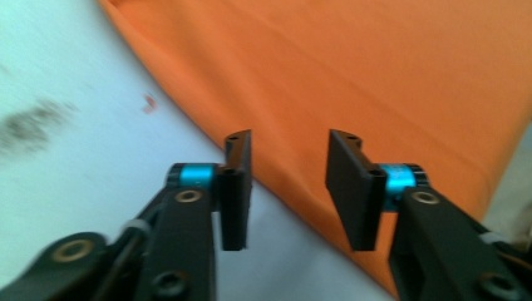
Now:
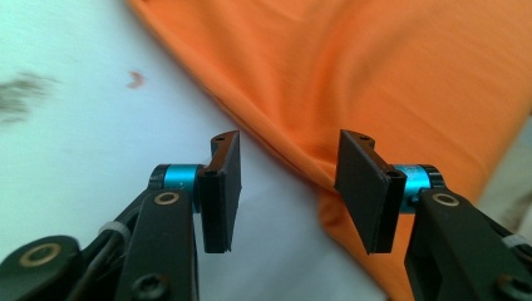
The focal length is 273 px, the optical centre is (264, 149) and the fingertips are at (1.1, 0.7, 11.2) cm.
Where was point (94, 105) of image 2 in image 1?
[111, 131]
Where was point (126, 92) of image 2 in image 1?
[141, 116]
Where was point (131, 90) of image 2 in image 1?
[146, 114]
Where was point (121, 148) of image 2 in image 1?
[138, 172]
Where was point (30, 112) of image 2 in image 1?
[51, 140]
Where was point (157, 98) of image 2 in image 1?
[170, 121]
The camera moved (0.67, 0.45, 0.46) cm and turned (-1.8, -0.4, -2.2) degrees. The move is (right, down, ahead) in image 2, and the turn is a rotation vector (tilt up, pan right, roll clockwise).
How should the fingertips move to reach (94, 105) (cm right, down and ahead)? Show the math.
Match in image 1: (111, 131)
Lens distortion: small
Corrected for the turn = (111, 131) rotated by (1.8, 0.4, 2.2) degrees = (114, 117)
Shift in x = 114 − 94 = 20 px
Pixels from centre = 114 − 264 = -150 px
Depth = (focal length × move right − pixels from centre × move ahead) ÷ shift = (273 × 0.67 − (-150) × 0.46) ÷ 20 = (182.91 − (-69)) ÷ 20 = 251.91 ÷ 20 = 12.6 cm
Right of the camera = (x − centre x) × depth ÷ focal length = (94 − 264) × 12.6 ÷ 273 = -7.8 cm
Down from the camera = (y − centre y) × depth ÷ focal length = (105 − 149) × 12.6 ÷ 273 = -2.0 cm
From the fingertips = (right, down, depth) − fingertips = (-7.8, -2.0, 12.6) − (1.1, 0.7, 11.2) = (-8.9, -2.7, 1.4) cm
Would closing now pinch that exact spot? no
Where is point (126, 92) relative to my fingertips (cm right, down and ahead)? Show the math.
Match in image 1: (141, 116)
Lens distortion: small
Corrected for the turn = (141, 116) rotated by (1.8, 0.4, 2.2) degrees = (144, 103)
Shift in x = 144 − 126 = 18 px
Pixels from centre = 144 − 264 = -120 px
Depth = (focal length × move right − pixels from centre × move ahead) ÷ shift = (273 × 0.67 − (-120) × 0.46) ÷ 18 = (182.91 − (-55.2)) ÷ 18 = 238.11 ÷ 18 = 13.2 cm
Right of the camera = (x − centre x) × depth ÷ focal length = (126 − 264) × 13.2 ÷ 273 = -6.7 cm
Down from the camera = (y − centre y) × depth ÷ focal length = (92 − 149) × 13.2 ÷ 273 = -2.8 cm
From the fingertips = (right, down, depth) − fingertips = (-6.7, -2.8, 13.2) − (1.1, 0.7, 11.2) = (-7.8, -3.5, 2.0) cm
Would closing now pinch that exact spot? no
